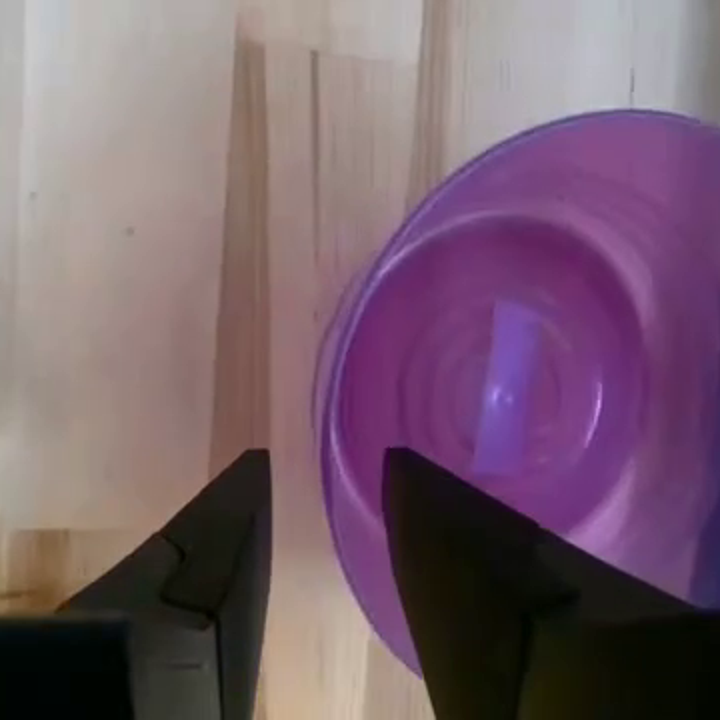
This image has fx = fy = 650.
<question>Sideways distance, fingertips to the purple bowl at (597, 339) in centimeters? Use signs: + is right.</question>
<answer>+7.5</answer>
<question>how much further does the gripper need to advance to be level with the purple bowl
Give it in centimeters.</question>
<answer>6.6</answer>
